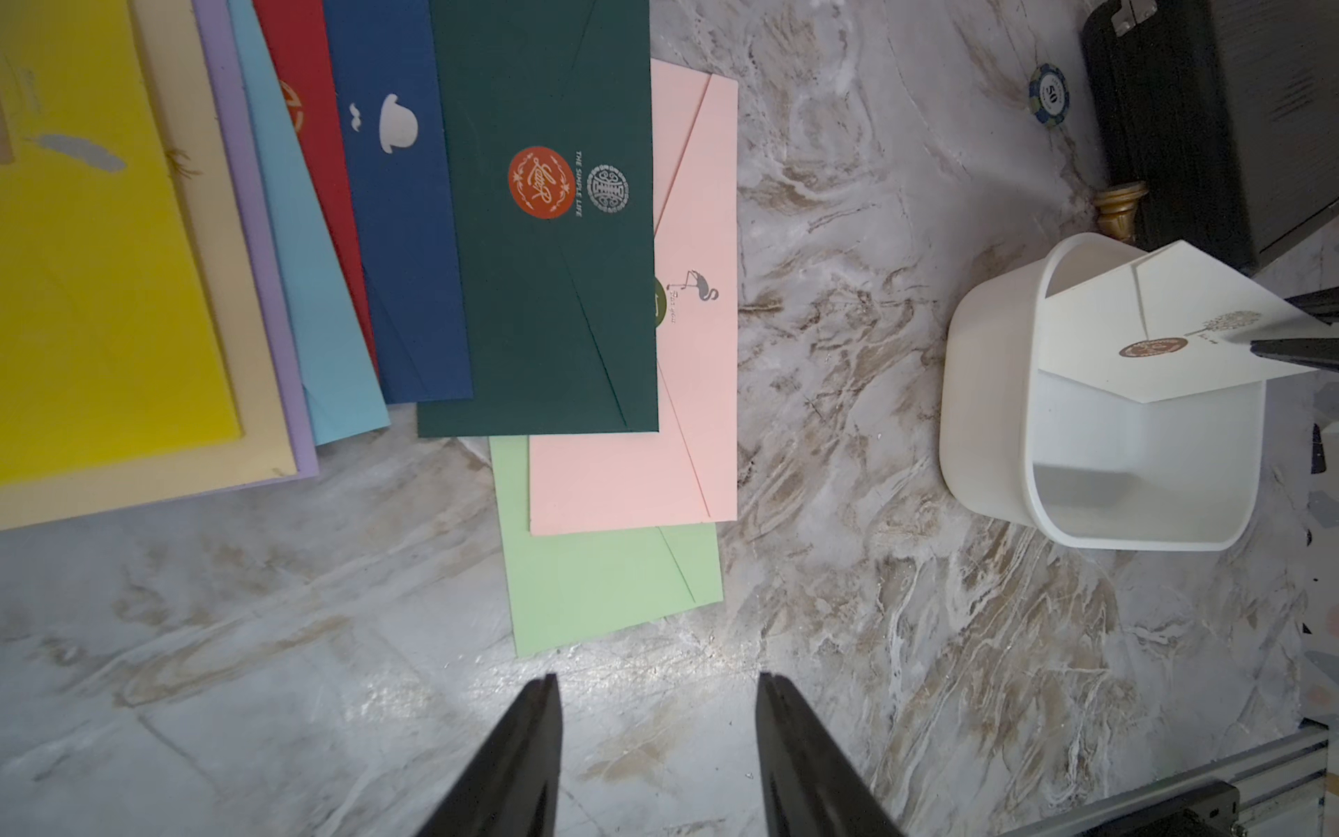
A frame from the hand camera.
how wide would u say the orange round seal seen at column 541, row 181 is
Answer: 3.0 cm
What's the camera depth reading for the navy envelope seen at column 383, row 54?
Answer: 19.6 cm
